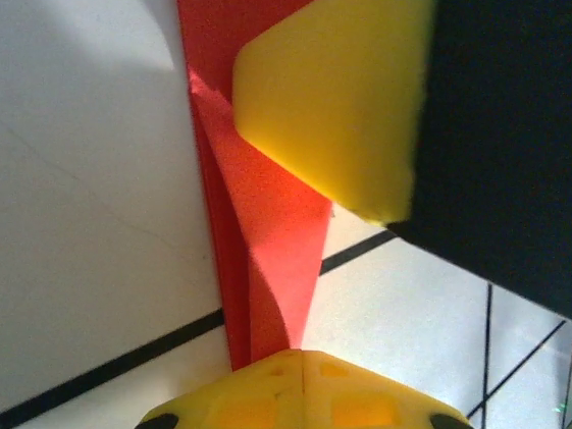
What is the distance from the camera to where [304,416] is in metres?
0.063

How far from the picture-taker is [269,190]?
0.275ft

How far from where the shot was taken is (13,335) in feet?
0.208

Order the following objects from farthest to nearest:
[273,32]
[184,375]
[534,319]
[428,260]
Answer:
[534,319], [428,260], [184,375], [273,32]

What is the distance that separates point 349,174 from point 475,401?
0.161 m

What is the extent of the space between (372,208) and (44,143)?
0.049 m

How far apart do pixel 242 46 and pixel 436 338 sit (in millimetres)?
116

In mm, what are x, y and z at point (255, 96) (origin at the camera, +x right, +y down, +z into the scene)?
(-5, -20, 68)

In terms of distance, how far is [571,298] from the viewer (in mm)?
49

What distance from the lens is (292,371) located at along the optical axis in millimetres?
78

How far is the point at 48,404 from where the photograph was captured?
68 millimetres

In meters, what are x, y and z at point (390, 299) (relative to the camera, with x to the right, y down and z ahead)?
(0.031, 0.025, 0.119)

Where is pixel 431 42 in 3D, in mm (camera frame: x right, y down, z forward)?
(16, -19, 45)

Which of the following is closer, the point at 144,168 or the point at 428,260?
the point at 144,168

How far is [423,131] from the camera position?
0.157ft

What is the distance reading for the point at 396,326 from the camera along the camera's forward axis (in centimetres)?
12.3

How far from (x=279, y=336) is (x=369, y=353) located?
0.124 feet

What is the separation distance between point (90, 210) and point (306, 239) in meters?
0.045

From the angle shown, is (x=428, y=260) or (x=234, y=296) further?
(x=428, y=260)

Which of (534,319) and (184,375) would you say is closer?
(184,375)

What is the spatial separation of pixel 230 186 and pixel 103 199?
0.90 inches

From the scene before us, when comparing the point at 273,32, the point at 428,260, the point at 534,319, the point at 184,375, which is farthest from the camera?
the point at 534,319

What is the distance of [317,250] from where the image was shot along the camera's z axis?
3.74 inches
